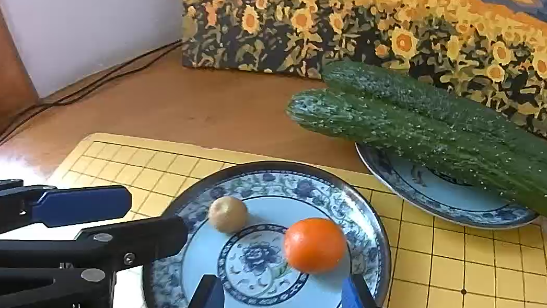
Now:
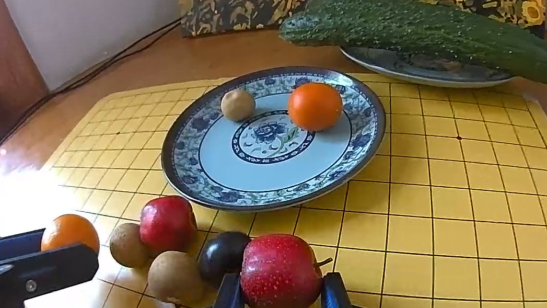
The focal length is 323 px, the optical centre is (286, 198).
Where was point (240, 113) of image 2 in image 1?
[230, 228]
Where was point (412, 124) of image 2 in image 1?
[418, 267]
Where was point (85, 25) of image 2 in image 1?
[81, 33]
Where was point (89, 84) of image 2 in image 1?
[78, 105]
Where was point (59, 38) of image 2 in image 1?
[52, 44]
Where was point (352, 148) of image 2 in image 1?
hidden
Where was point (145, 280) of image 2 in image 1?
out of view
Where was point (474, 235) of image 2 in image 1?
out of view
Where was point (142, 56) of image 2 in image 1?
[137, 81]
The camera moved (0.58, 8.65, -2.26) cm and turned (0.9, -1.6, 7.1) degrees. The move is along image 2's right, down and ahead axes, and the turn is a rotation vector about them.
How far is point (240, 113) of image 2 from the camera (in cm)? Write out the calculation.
Match in image 1: (230, 228)
Lens distortion: small
With the camera's turn undone = (230, 228) rotated by (-0.9, 1.6, -7.1) degrees = (244, 239)
Disparity in y = 239 − 113 = 126 px
Pixels from centre = 239 − 198 = 41 px
Depth = (focal length × move down − pixels from centre × move ahead) / disparity = (323 × 8.65 − 41 × (-2.26)) / 126 = (2793.95 − (-92.66)) / 126 = 2886.61 / 126 = 22.9 cm
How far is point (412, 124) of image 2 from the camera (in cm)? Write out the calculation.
Match in image 1: (418, 267)
Lens distortion: too large to triangulate
Depth by eye ≈ 20.7 cm
